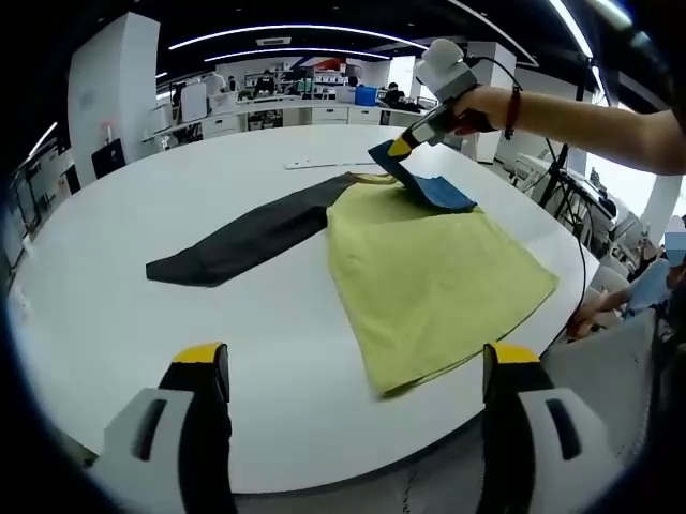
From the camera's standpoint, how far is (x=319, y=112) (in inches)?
81.47

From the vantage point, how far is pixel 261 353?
0.19 metres

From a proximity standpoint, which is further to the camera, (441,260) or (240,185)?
(240,185)

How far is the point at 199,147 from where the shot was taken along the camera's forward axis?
2.345 feet

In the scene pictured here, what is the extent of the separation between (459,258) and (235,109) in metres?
2.46

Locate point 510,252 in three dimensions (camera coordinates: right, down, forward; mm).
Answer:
(282, -2, 336)

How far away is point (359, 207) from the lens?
0.39 m

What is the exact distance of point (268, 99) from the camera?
13.123ft

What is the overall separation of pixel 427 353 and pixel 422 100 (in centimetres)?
490.2

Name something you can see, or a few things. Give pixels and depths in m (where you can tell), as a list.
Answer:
- blue sleeve (440,193): 0.465 m
- white bench (161,321)
- garment (429,268): 0.290 m
- dark sleeve (236,241): 0.302 m

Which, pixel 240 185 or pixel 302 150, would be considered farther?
pixel 302 150

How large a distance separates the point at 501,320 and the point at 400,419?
174mm

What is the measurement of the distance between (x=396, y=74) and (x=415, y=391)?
6.81m

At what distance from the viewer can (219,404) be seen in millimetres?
63

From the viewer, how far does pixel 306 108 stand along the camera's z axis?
7.153ft

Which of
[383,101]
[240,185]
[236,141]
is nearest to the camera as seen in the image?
[240,185]

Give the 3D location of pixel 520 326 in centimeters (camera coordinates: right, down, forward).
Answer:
(21.7, 9.5, 22.4)

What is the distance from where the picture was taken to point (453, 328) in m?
0.22
